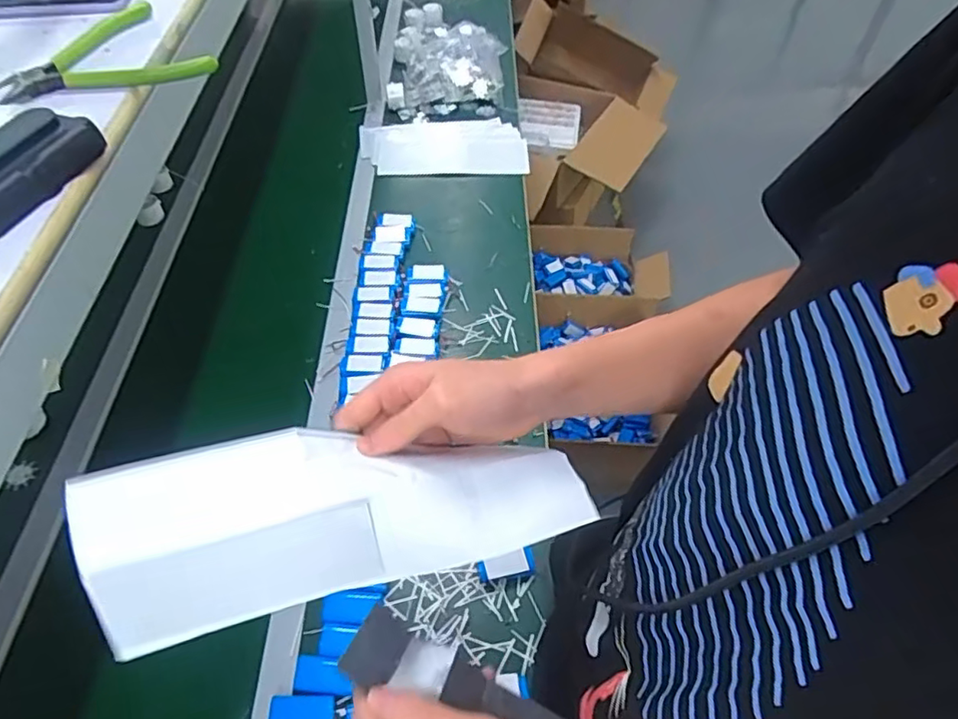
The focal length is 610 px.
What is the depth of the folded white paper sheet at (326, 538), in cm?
36.3
